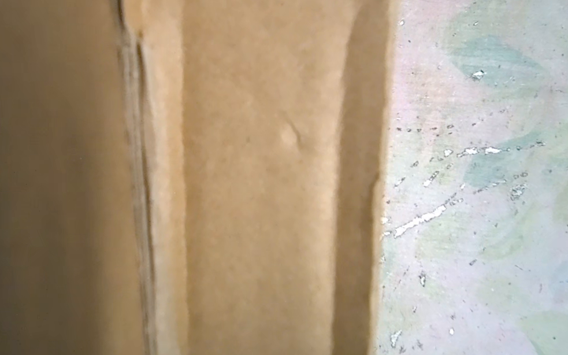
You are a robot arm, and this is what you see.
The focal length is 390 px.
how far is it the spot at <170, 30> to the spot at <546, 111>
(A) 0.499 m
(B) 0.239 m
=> B
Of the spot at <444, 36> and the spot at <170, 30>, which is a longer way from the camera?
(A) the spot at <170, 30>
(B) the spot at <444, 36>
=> B
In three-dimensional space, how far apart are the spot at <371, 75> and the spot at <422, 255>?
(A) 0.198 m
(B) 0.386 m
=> A
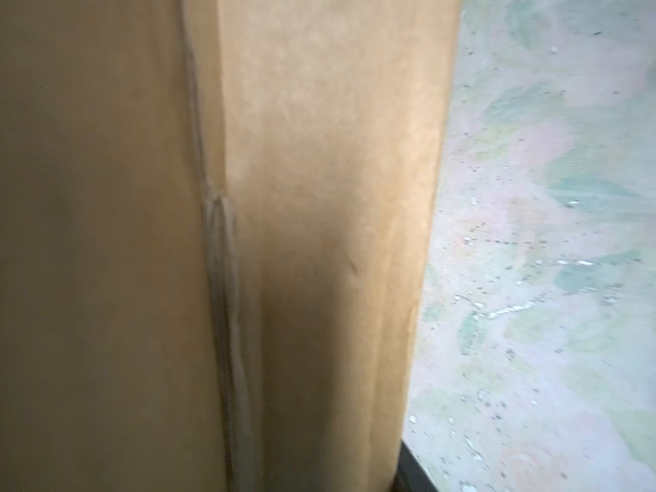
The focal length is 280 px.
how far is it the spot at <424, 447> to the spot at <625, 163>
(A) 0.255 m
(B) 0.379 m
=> A
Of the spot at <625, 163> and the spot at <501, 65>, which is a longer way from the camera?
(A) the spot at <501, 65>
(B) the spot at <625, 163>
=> A
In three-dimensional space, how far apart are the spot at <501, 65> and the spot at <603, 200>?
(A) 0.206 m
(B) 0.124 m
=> B
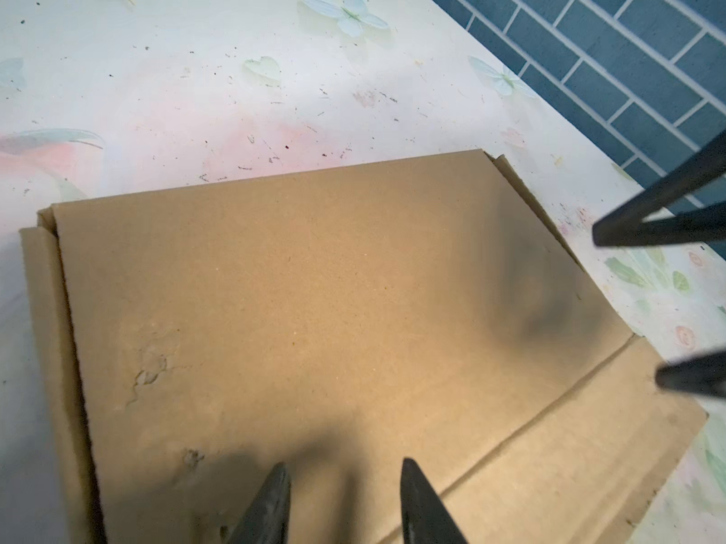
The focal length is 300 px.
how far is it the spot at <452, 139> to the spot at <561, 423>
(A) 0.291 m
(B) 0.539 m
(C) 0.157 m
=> A
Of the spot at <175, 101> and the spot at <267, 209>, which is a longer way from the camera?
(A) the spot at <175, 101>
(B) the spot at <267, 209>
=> A
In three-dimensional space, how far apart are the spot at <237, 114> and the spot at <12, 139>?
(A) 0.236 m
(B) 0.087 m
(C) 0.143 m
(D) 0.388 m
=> C
